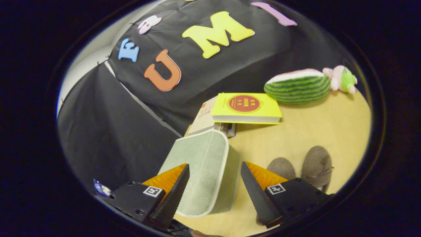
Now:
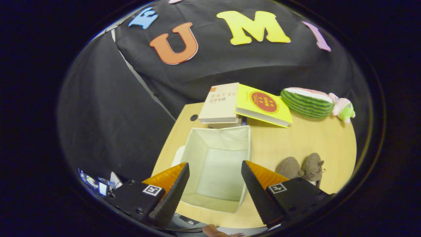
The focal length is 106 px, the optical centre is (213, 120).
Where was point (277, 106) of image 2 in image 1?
[260, 103]
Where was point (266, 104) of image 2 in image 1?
[246, 105]
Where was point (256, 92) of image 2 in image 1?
[236, 96]
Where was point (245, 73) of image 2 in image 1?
[229, 82]
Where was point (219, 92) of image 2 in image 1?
[207, 107]
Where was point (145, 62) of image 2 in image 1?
[146, 93]
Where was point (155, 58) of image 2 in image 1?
[153, 88]
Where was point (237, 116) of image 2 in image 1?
[217, 123]
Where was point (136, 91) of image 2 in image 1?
[146, 118]
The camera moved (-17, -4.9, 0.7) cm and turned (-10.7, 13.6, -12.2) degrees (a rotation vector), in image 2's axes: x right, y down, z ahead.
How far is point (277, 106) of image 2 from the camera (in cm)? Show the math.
Same point in image 1: (260, 103)
Lens distortion: too large to triangulate
Depth by eye ~ 40.4 cm
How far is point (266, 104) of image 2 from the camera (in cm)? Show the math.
Same point in image 1: (246, 105)
Lens distortion: too large to triangulate
Depth by eye ~ 39.7 cm
